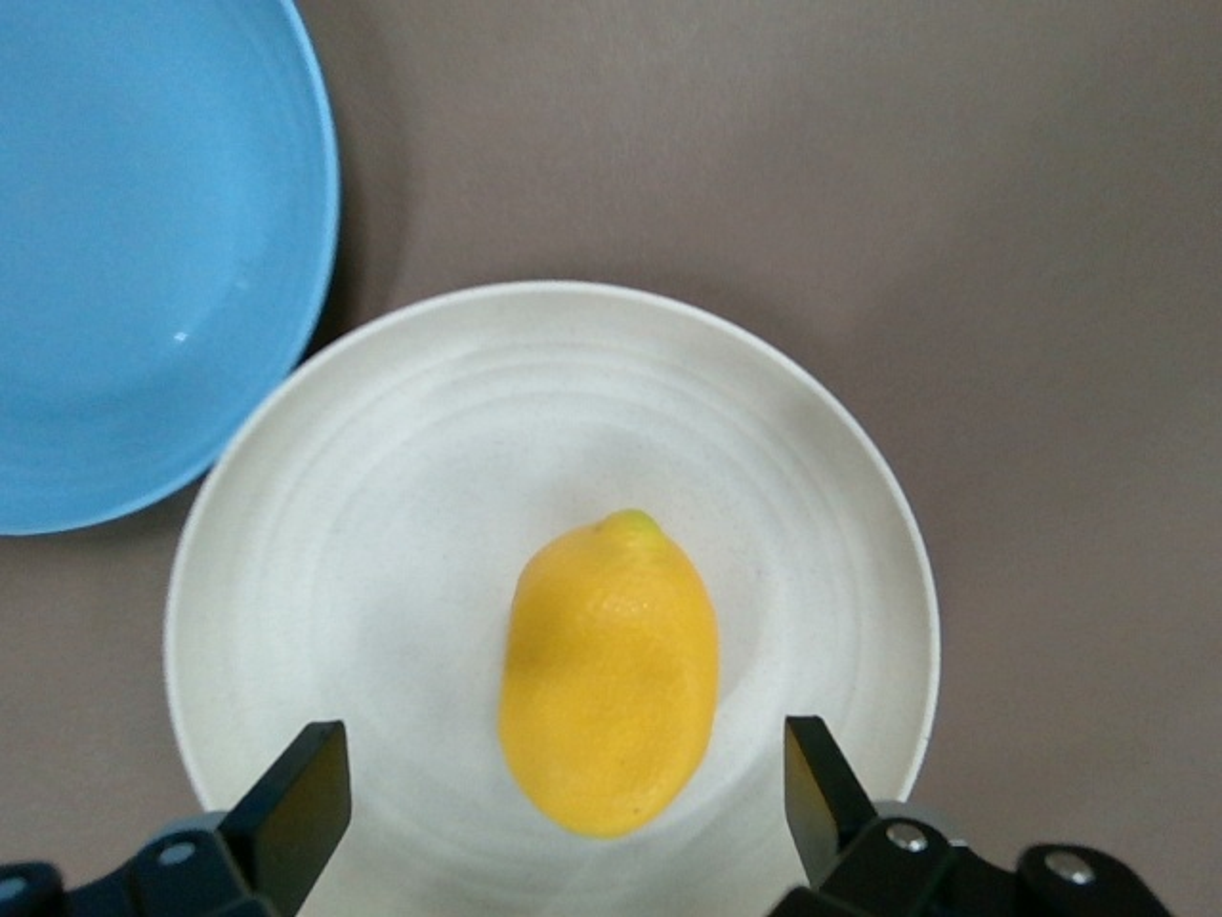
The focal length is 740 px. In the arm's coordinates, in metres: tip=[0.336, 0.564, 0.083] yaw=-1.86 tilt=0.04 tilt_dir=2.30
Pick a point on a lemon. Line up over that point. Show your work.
Lemon: pixel (608, 673)
Going straight down, the gripper lands at: (575, 673)
Offset right in the picture ~ 0.009 m
Offset up in the picture ~ -0.001 m
Picture right, in the arm's axes = (cos(yaw), sin(yaw)) = (cos(-1.86), sin(-1.86)) = (-0.285, -0.958)
Picture up, in the arm's axes = (-sin(yaw), cos(yaw)) = (0.958, -0.285)
Move = offset right * picture right + offset up * picture up = 0.009 * (-0.285, -0.958) + (-0.001) * (0.958, -0.285) = (-0.004, -0.008) m
Goal = tip + move = (0.336, 0.564) + (-0.004, -0.008) = (0.332, 0.556) m
Length of the move = sqrt((-0.004)**2 + (-0.008)**2) = 0.009 m
Lined up to begin with (within 0.02 m)? 0.009 < 0.02, so yes
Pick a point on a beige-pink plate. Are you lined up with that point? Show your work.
Beige-pink plate: pixel (384, 497)
Going straight down, the gripper lands at: (575, 673)
Offset right in the picture ~ -0.063 m
Offset up in the picture ~ 0.037 m
Picture right, in the arm's axes = (cos(yaw), sin(yaw)) = (cos(-1.86), sin(-1.86)) = (-0.285, -0.958)
Picture up, in the arm's axes = (-sin(yaw), cos(yaw)) = (0.958, -0.285)
Move = offset right * picture right + offset up * picture up = -0.063 * (-0.285, -0.958) + 0.037 * (0.958, -0.285) = (0.053, 0.050) m
Goal = tip + move = (0.336, 0.564) + (0.053, 0.050) = (0.389, 0.614) m
Length of the move = sqrt(0.053**2 + 0.050**2) = 0.073 m
Lined up (within 0.02 m)? 0.073 >= 0.02, so no
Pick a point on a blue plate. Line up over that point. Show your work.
Blue plate: pixel (134, 251)
Going straight down, the gripper lands at: (575, 673)
Offset right in the picture ~ -0.137 m
Offset up in the picture ~ 0.114 m
Picture right, in the arm's axes = (cos(yaw), sin(yaw)) = (cos(-1.86), sin(-1.86)) = (-0.285, -0.958)
Picture up, in the arm's axes = (-sin(yaw), cos(yaw)) = (0.958, -0.285)
Move = offset right * picture right + offset up * picture up = -0.137 * (-0.285, -0.958) + 0.114 * (0.958, -0.285) = (0.148, 0.099) m
Goal = tip + move = (0.336, 0.564) + (0.148, 0.099) = (0.484, 0.663) m
Length of the move = sqrt(0.148**2 + 0.099**2) = 0.178 m
Lined up to begin with (within 0.02 m)? 0.178 >= 0.02, so no
